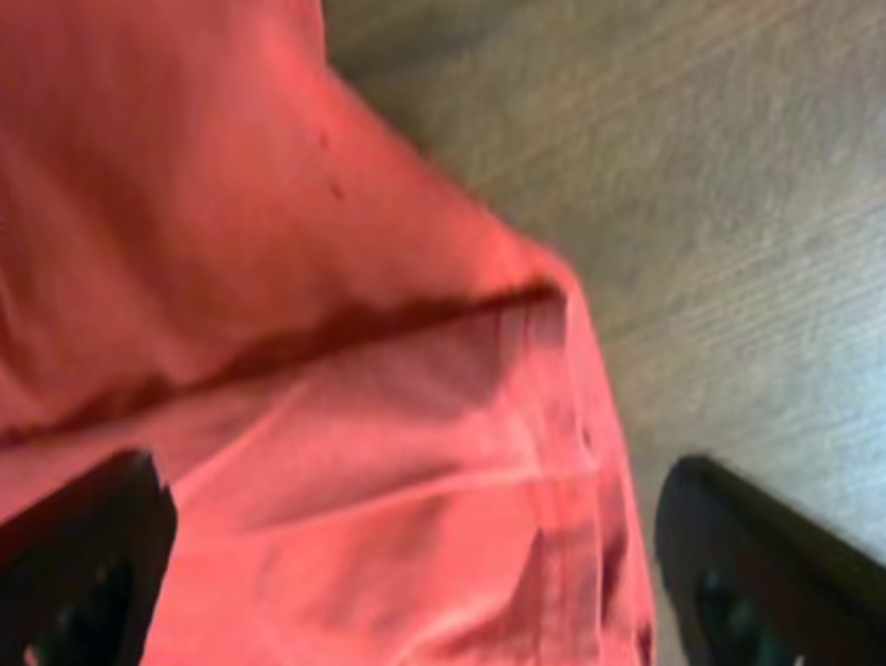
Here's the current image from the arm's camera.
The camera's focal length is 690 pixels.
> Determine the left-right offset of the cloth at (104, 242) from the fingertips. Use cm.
8.5 centimetres left
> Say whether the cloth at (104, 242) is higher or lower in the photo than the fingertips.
higher
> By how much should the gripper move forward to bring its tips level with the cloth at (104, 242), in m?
0.109 metres
